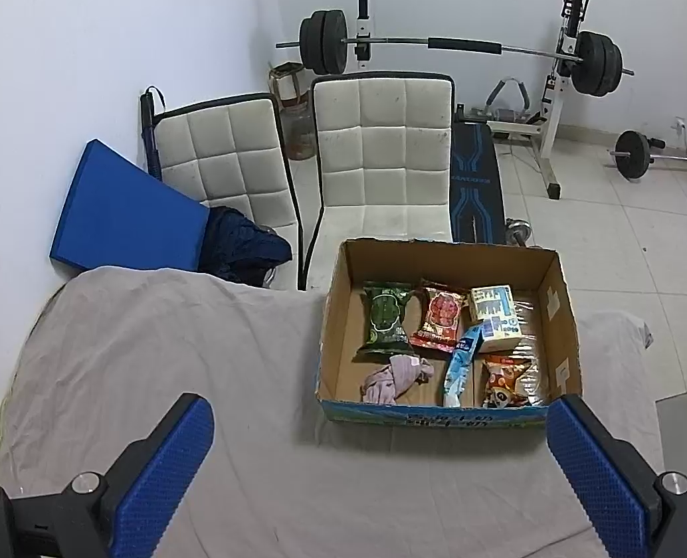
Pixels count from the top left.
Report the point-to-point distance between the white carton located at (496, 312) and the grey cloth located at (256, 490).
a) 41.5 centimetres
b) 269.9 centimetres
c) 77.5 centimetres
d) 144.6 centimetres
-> a)
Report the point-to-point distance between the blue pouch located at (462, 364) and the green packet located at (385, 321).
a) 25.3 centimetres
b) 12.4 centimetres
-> b)
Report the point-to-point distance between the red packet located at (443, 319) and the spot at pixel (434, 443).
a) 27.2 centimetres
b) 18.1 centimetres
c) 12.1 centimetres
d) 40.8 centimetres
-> b)
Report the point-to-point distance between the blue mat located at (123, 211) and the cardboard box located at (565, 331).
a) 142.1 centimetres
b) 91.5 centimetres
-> b)
